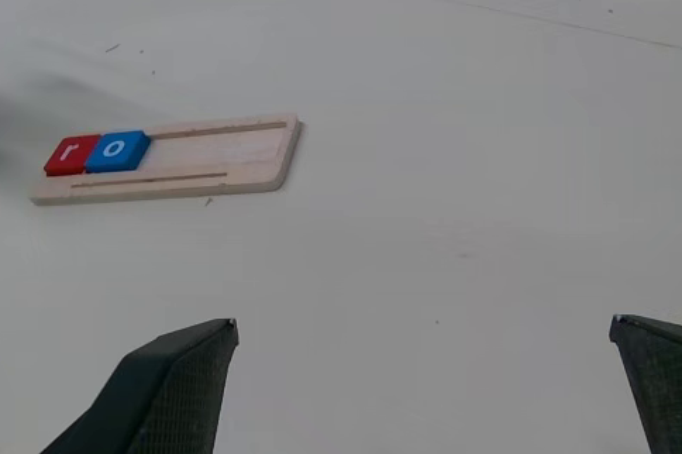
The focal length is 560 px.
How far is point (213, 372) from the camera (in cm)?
9.1
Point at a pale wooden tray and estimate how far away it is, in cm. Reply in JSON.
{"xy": [243, 154], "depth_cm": 32.3}
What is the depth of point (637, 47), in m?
0.324
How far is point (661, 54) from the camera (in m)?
0.316
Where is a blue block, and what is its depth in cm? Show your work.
Position in the image: (117, 151)
Edge pixels: (91, 153), (145, 149)
Apparent size = sqrt((145 - 91)^2 + (153 - 149)^2) = 54 px
Real size: about 3.5 cm
Distance from the camera = focal length * real size / apparent size = 560 * 3.5 / 54 = 36.3 cm
